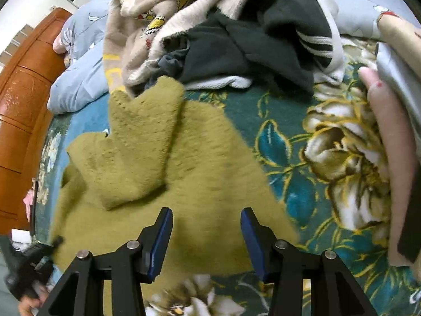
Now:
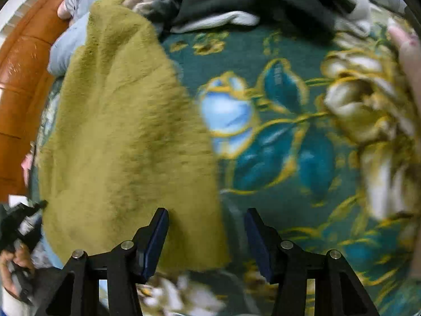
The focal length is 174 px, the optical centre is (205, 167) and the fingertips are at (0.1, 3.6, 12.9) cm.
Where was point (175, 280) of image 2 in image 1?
[205, 297]
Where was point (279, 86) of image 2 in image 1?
[270, 145]
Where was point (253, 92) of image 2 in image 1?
[252, 151]
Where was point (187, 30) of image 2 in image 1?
[191, 89]
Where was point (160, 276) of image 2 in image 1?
[191, 296]
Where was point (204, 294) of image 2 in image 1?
[228, 304]
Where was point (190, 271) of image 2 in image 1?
[214, 285]
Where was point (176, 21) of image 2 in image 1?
[181, 80]
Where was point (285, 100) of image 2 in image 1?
[275, 156]
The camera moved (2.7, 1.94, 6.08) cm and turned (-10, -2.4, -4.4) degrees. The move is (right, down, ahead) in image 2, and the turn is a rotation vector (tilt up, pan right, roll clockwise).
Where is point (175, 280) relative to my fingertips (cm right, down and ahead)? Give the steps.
In image 1: (205, 297)
Lens distortion: significant, but it mostly cancels in the depth
With the camera's turn undone = (205, 297) rotated by (10, 2.4, 4.4) degrees = (204, 255)
Disparity in x = 204 - 175 = 29 px
Pixels from centre = 204 - 205 = -1 px
Depth = (focal length * move right - pixels from centre * move ahead) / disparity = (174 * 2.7 - (-1) * 6.08) / 29 = (469.8 - (-6.08)) / 29 = 475.88 / 29 = 16.4 cm
Right of the camera ≈ -3.4 cm
Down from the camera ≈ 12.7 cm
Offset = (right, down, depth) - fingertips = (-3.4, 12.7, 16.4) - (0.1, 3.6, 12.9) = (-3.5, 9.1, 3.5) cm
Would the fingertips close on that exact spot? no
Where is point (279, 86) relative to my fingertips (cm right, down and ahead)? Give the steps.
In image 1: (270, 145)
Lens distortion: too large to triangulate
Depth by eye ≈ 14.5 cm
Right of the camera ≈ 7.2 cm
Down from the camera ≈ -7.9 cm
Offset = (right, down, depth) - fingertips = (7.2, -7.9, 14.5) - (0.1, 3.6, 12.9) = (7.1, -11.5, 1.6) cm
Would the fingertips close on that exact spot? no
